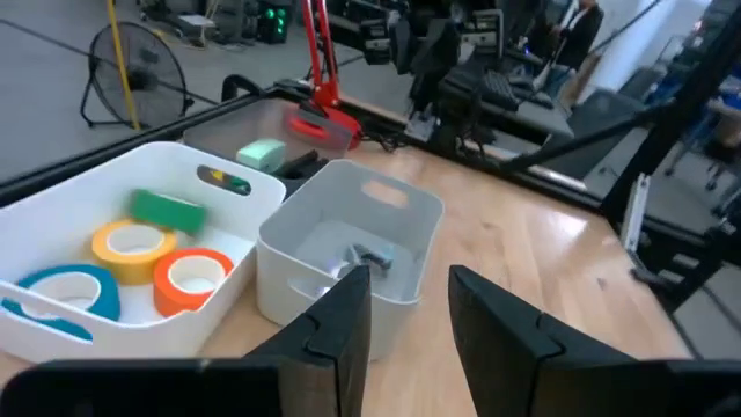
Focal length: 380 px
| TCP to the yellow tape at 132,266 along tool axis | 16 cm |
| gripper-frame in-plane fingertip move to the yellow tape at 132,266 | left by 20 cm / down by 8 cm |
